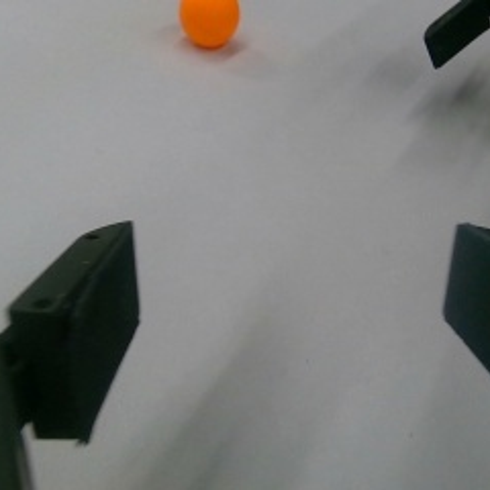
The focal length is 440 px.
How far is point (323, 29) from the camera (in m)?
0.341
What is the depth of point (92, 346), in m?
0.076
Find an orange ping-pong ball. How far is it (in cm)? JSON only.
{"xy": [213, 29], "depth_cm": 28.1}
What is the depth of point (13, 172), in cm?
20.9
